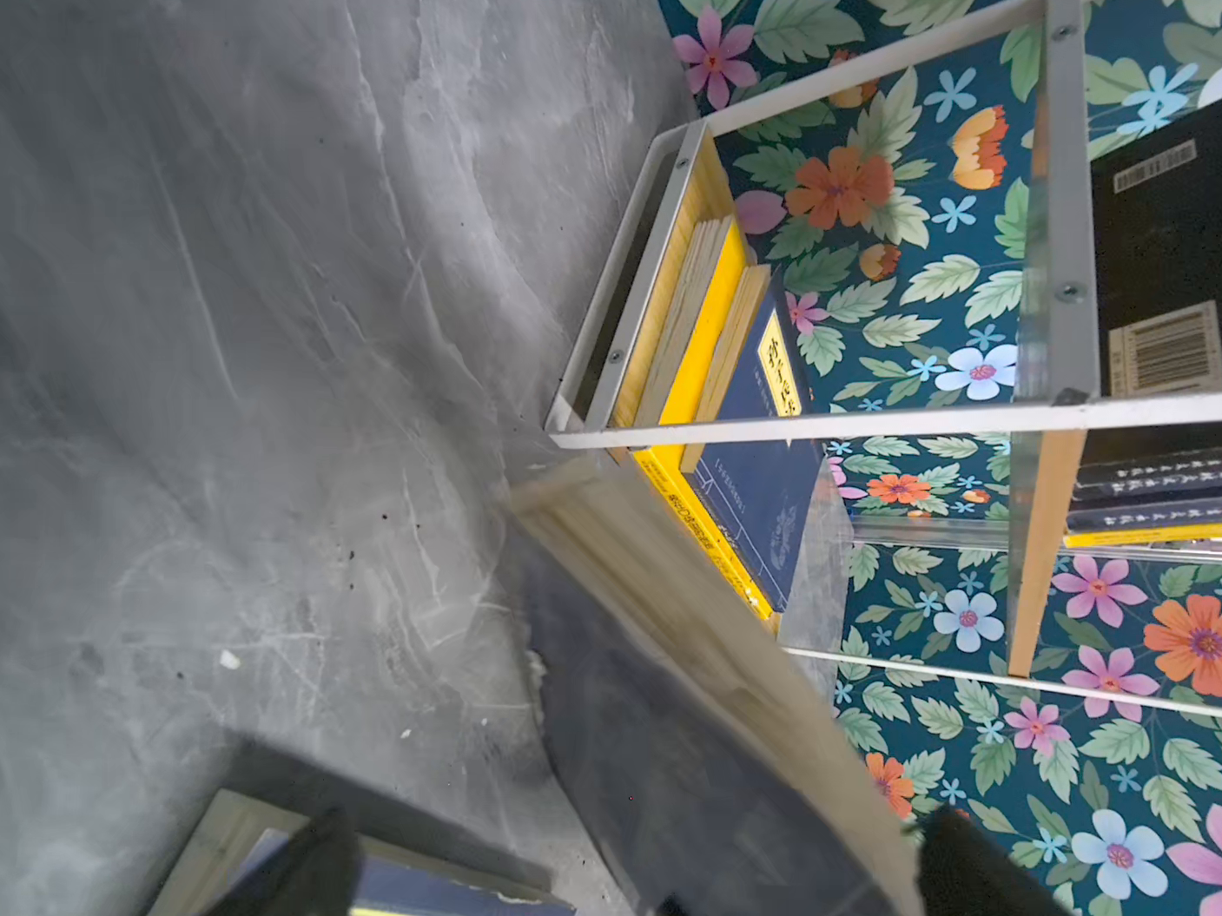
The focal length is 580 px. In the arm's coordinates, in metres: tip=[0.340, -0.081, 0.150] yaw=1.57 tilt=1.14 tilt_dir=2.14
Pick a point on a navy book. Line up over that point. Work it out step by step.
Navy book: pixel (756, 478)
Where the gripper would land: (223, 715)
Gap right in the image: about 0.253 m
Gap up in the image: about 0.077 m
Image right, in the arm's axes = (cos(yaw), sin(yaw)) = (cos(1.57), sin(1.57)) = (0.001, 1.000)
Image up, in the arm's axes = (-sin(yaw), cos(yaw)) = (-1.000, 0.001)
Move = gap right * image right + gap up * image up = 0.253 * (0.001, 1.000) + 0.077 * (-1.000, 0.001) = (-0.077, 0.253) m
Target = tip + move = (0.340, -0.081) + (-0.077, 0.253) = (0.263, 0.172) m
Length of the move = sqrt((-0.077)^2 + 0.253^2) = 0.264 m
Lined up to begin with (within 0.02 m)? 0.264 >= 0.02, so no
